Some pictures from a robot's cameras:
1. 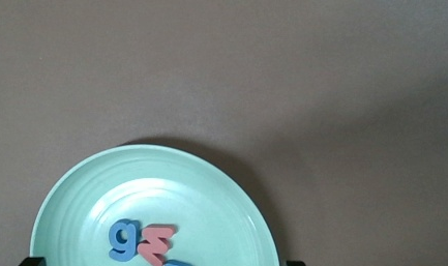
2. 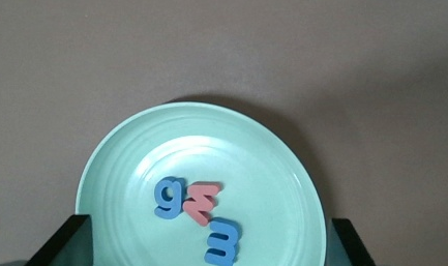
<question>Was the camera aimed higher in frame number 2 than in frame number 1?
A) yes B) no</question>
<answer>B)</answer>
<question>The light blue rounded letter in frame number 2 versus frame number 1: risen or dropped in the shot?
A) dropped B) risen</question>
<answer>B)</answer>
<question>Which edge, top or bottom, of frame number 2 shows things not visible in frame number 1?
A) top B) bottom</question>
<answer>B)</answer>
